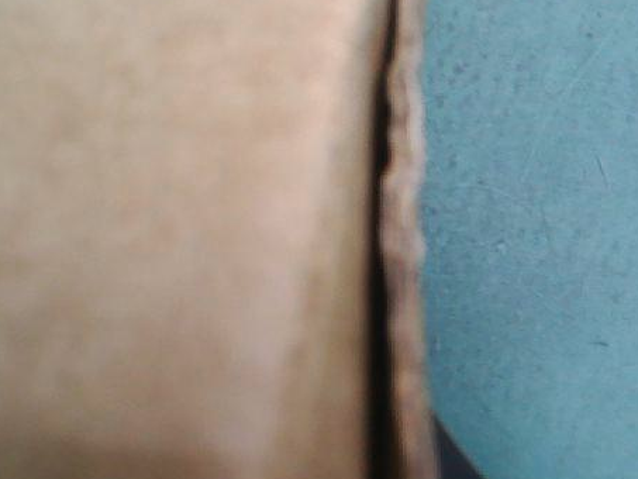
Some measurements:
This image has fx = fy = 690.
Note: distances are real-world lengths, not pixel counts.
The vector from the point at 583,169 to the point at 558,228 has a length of 2.5 centimeters.
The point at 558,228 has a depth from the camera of 25.3 centimeters.
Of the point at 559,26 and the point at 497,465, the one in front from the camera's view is the point at 497,465.
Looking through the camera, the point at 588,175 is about 25.6 centimeters away.
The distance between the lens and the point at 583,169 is 25.7 centimeters.
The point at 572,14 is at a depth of 27.3 centimeters.
